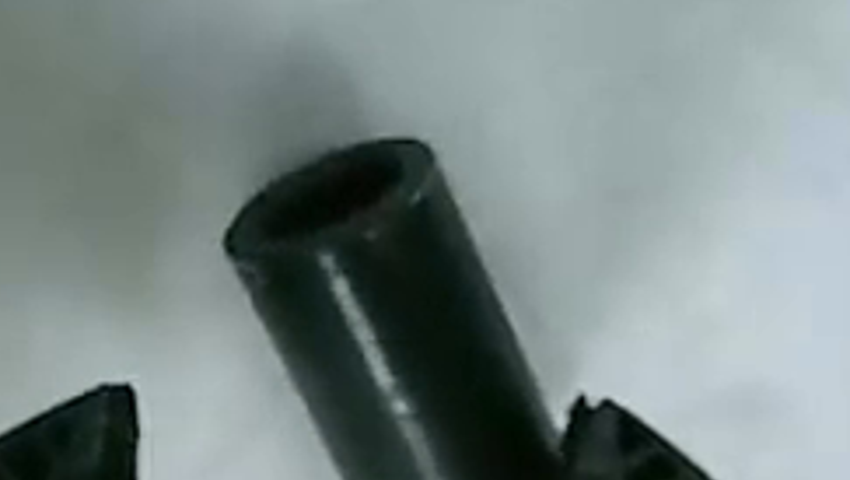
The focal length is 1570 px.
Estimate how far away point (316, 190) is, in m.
0.12
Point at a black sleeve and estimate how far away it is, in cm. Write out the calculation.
Location: (386, 348)
Edges: (315, 423), (509, 326)
Size in the image = sqrt((509 - 315)**2 + (423 - 326)**2) = 217 px
Actual size ~ 1.6 cm
Depth = focal length * actual size / size in the image = 1570 * 1.6 / 217 = 11.6 cm
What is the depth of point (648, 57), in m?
0.13
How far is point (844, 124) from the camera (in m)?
0.13
